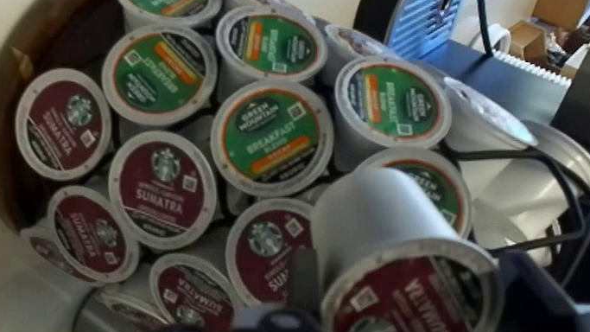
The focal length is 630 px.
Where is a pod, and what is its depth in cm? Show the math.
Position in the image: (64, 121)
Edges: (63, 68), (63, 181)
Size in pixels = 181 − 68 = 113 px
Real size ≈ 5.0 cm
Distance = focal length × real size ÷ size in pixels = 630 × 5.0 ÷ 113 = 27.9 cm
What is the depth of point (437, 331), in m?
0.158
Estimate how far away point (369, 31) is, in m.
0.607
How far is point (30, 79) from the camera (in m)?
0.298
